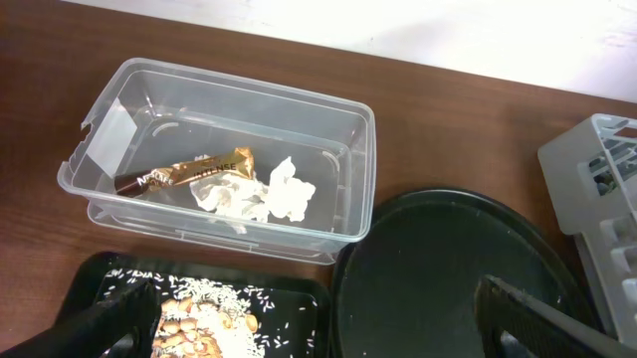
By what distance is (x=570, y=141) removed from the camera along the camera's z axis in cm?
51.6

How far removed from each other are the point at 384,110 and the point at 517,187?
0.834ft

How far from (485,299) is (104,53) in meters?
0.634

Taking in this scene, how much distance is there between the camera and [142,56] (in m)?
0.531

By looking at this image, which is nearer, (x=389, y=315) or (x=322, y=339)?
(x=322, y=339)

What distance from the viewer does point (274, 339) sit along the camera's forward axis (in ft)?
1.202

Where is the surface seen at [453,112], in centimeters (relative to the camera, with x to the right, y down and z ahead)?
(24.5, -12.3, 58.9)

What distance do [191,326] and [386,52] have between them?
55.5 cm

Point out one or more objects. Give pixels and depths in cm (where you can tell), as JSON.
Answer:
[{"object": "clear tub", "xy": [139, 89]}, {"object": "shallow black tray", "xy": [298, 297], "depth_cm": 39.2}, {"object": "gold-brown wrapper", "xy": [199, 170], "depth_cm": 40.8}]

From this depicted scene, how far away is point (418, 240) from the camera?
1.492 ft

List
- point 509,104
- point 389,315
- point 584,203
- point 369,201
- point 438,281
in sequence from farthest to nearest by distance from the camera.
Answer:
1. point 509,104
2. point 584,203
3. point 438,281
4. point 389,315
5. point 369,201

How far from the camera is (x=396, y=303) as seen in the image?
0.409m

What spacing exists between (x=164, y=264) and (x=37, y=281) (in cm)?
13.4

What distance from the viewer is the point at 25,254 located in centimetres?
36.7

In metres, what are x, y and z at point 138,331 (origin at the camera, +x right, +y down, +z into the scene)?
(-0.048, 0.040, 0.085)

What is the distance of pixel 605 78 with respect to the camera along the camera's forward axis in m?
0.643

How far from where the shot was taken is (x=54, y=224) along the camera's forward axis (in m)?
0.387

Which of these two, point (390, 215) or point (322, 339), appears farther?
point (390, 215)
